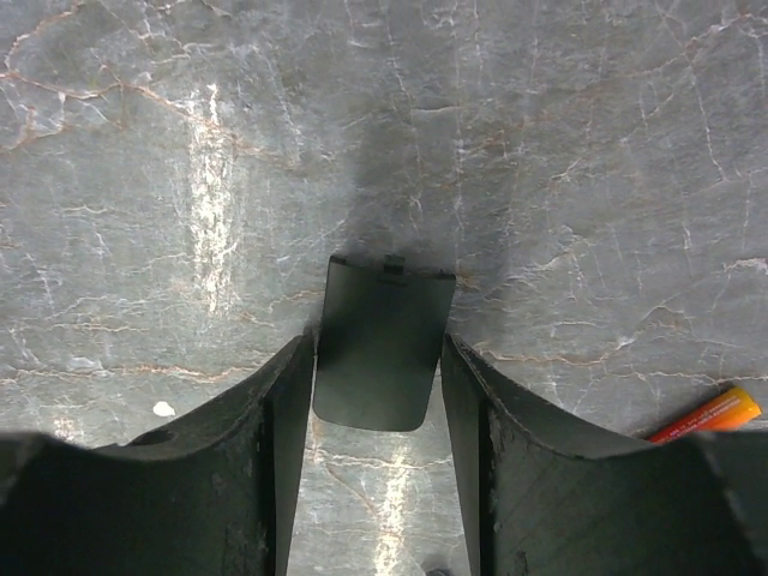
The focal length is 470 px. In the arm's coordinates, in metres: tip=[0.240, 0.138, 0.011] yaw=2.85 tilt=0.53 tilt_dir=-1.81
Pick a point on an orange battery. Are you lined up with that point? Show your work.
Orange battery: at (732, 408)
Spot straight below the gripper: (374, 346)
Error right in the image ≈ 0.116 m
Error up in the image ≈ -0.022 m
Image right, in the arm's axes = (cos(yaw), sin(yaw)) = (cos(2.85), sin(2.85)) = (-0.958, 0.287)
Image up, in the arm's axes = (-sin(yaw), cos(yaw)) = (-0.287, -0.958)
Move = error right × image right + error up × image up = 0.116 × (-0.958, 0.287) + (-0.022) × (-0.287, -0.958) = (-0.105, 0.054) m
Target = tip + move = (0.240, 0.138) + (-0.105, 0.054) = (0.135, 0.192) m
Distance to move = √((-0.105)² + 0.054²) = 0.118 m
Lined up (within 0.02 m)? 0.118 ≥ 0.02, so no
